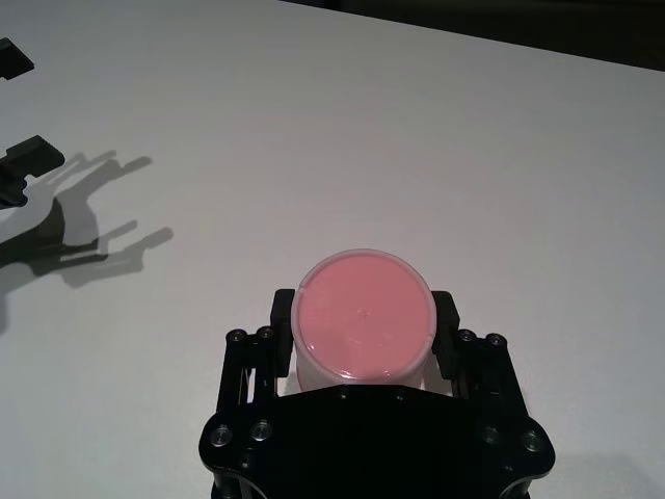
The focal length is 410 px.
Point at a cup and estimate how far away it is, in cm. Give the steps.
Position in the image: (363, 325)
Edges: (291, 320), (436, 319)
Size in the image = sqrt((436 - 291)^2 + (320 - 319)^2) = 145 px
Real size: about 5.5 cm
Depth = focal length * real size / size in the image = 410 * 5.5 / 145 = 15.6 cm
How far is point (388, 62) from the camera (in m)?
0.35
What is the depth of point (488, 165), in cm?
28.8
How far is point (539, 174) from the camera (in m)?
0.28
